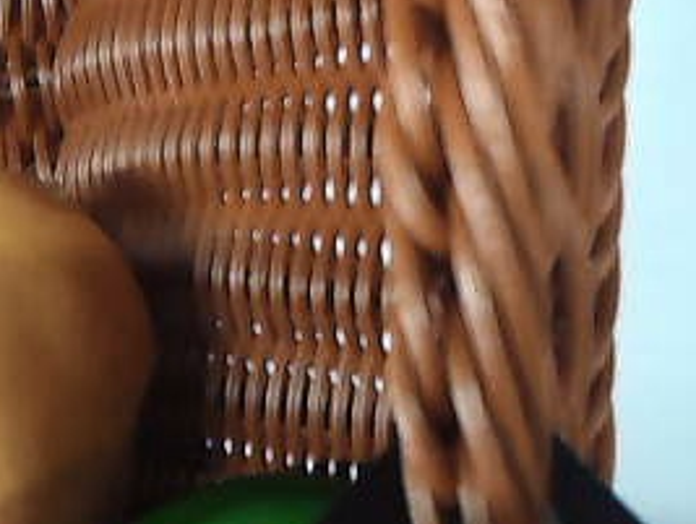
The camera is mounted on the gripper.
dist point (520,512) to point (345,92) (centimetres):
9.6
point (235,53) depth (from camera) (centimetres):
20.1
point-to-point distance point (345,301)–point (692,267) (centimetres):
20.0
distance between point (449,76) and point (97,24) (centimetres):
14.2
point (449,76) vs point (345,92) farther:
point (345,92)
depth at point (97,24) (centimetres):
23.0
